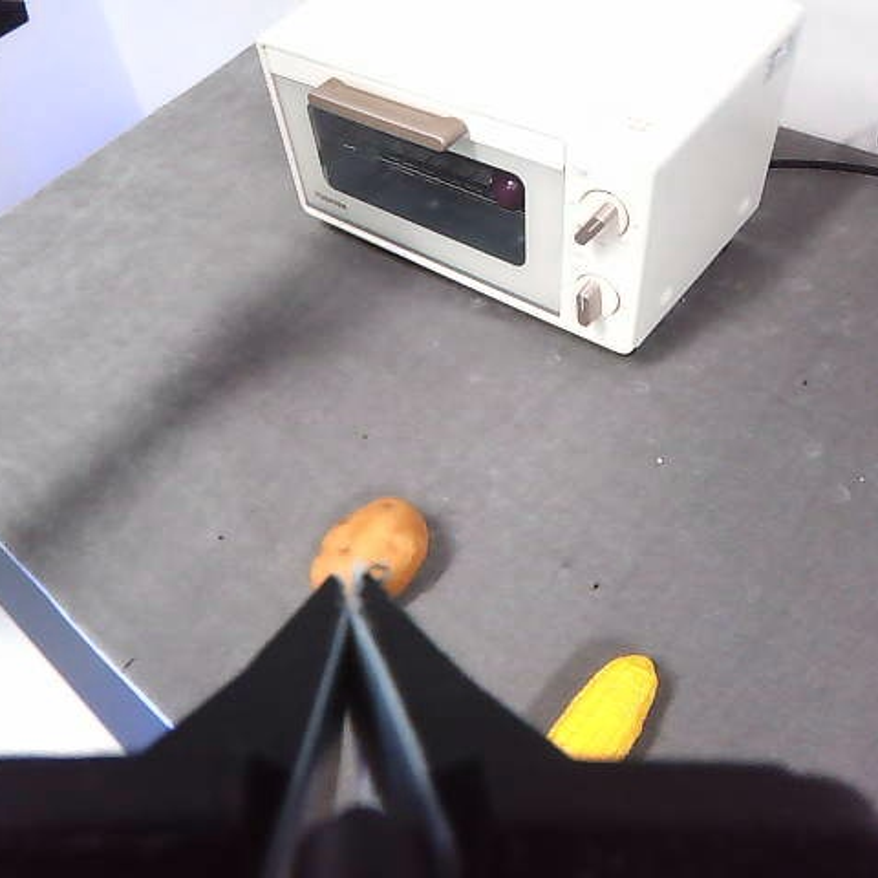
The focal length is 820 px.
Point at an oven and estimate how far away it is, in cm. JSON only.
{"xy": [558, 75], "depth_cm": 56.9}
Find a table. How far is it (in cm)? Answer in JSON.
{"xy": [121, 330], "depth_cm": 79.0}
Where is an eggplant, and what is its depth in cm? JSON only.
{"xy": [507, 189], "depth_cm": 60.1}
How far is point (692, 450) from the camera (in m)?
0.609
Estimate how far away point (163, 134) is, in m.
0.978
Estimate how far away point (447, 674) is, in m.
0.096
